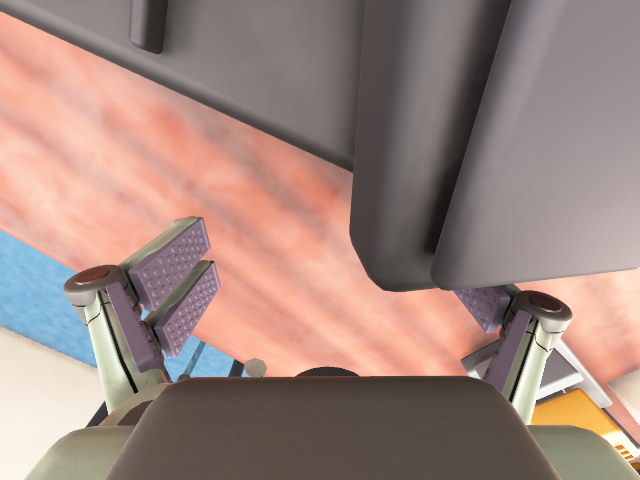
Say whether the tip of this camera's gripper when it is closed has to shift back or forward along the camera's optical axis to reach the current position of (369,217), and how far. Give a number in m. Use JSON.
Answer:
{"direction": "back", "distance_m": 0.063}

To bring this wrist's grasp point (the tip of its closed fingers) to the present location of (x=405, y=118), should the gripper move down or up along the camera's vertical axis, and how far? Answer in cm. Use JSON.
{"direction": "up", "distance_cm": 3.2}

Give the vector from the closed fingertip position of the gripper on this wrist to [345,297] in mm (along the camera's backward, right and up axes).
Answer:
(-68, 19, -41)

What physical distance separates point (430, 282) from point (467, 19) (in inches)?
2.32

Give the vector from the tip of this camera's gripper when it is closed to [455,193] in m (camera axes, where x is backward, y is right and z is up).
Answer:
(0.084, 0.025, 0.016)

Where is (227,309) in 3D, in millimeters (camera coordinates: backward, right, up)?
(-206, -78, -59)

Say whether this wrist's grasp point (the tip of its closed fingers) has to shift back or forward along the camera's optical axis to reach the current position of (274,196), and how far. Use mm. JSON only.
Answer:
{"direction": "forward", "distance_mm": 28}

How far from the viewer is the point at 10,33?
0.121m

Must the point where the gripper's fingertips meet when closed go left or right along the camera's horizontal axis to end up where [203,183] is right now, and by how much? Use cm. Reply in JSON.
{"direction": "left", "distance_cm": 7.7}

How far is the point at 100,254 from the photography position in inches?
7.12

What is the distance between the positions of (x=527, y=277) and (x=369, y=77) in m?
0.062

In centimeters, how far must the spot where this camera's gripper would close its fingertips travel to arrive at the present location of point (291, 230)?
4.7

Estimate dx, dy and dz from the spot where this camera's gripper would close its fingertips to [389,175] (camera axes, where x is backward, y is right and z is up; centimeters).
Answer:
(7.5, 1.4, 2.2)

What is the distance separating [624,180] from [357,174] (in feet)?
0.186

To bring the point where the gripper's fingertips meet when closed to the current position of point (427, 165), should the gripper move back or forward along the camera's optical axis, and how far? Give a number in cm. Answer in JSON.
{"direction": "back", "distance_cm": 8.0}

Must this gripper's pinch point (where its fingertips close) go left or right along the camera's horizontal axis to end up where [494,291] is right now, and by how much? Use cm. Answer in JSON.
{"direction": "right", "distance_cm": 6.1}

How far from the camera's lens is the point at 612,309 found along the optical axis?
0.207m

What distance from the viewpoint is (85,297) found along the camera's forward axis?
7.2 cm

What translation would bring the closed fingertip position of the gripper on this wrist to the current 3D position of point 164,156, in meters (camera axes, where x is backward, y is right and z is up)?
(-0.016, -0.097, 0.058)

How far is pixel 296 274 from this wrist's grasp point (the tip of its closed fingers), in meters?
0.064
